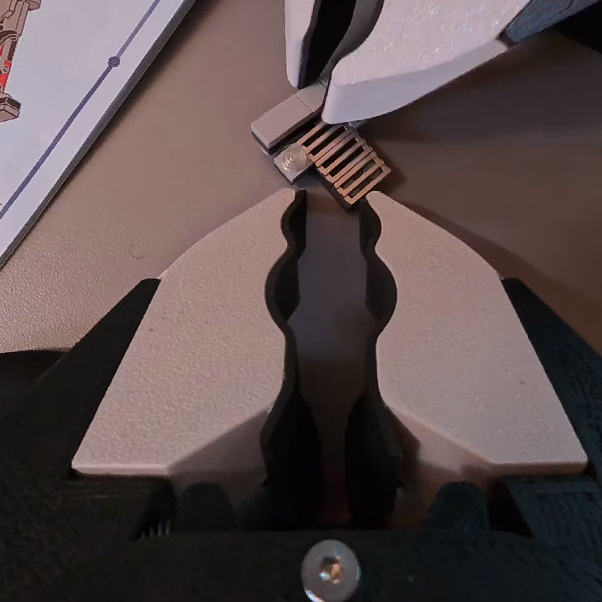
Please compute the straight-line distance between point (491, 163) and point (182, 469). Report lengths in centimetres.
12.7 centimeters.
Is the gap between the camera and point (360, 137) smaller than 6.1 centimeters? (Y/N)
N.
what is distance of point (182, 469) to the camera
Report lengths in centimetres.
6.8 centimeters.
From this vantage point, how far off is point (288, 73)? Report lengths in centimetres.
13.1 centimeters.
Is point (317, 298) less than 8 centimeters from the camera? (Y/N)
N.
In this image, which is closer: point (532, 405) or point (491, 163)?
Point (532, 405).
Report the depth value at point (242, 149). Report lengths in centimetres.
14.3 centimeters.
